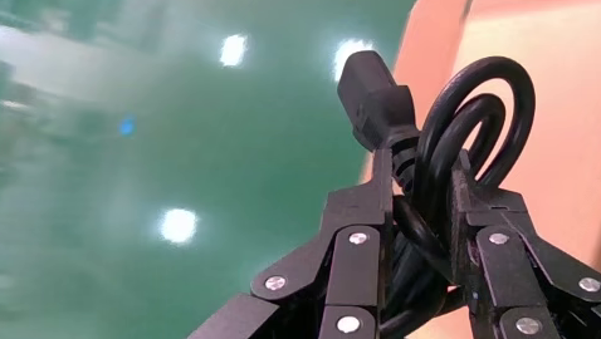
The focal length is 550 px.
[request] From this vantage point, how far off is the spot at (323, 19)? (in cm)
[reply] 59.2
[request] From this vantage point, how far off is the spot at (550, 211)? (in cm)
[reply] 30.4
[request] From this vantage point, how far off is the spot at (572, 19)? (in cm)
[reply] 32.1
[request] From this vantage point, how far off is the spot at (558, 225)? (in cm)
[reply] 29.7
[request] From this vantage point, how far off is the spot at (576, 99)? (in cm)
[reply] 30.4
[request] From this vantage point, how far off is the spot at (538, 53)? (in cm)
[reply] 34.0
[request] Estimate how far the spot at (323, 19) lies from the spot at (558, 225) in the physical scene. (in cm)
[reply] 37.4
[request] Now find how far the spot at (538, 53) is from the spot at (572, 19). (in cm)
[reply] 3.0
